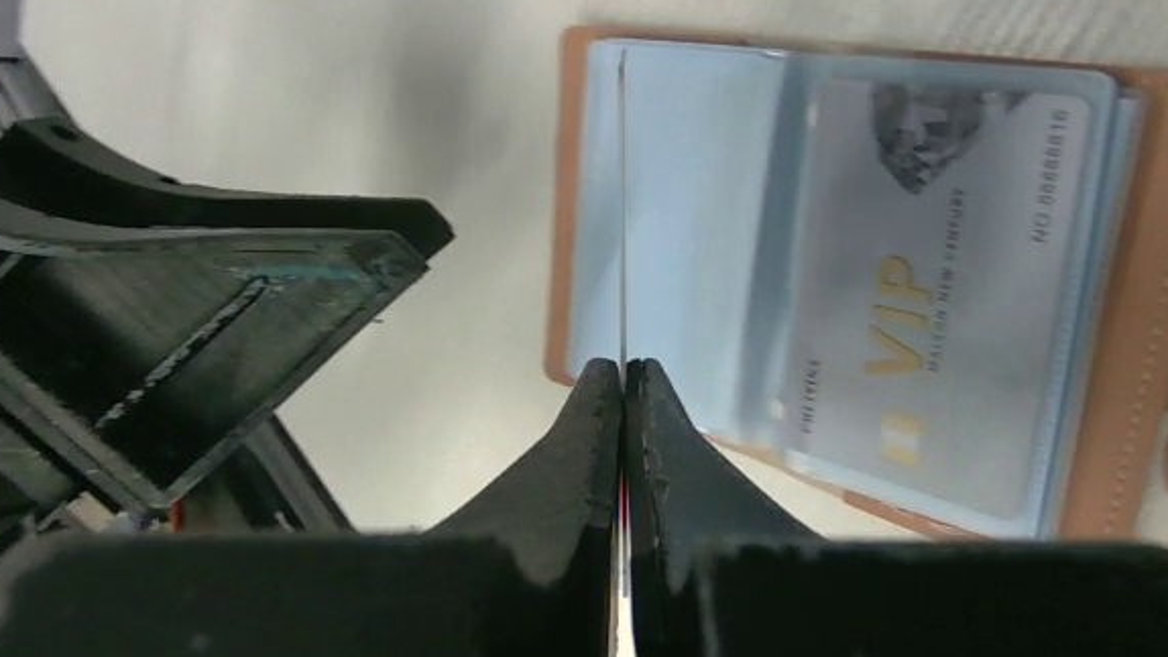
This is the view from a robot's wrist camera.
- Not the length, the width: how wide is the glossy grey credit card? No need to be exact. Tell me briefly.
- I'd say 6 centimetres.
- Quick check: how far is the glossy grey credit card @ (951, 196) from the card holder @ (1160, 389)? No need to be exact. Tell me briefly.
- Roughly 5 centimetres.
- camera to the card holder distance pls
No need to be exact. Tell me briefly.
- About 16 centimetres from the camera.
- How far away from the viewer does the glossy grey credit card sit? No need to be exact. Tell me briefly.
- It's about 17 centimetres away.
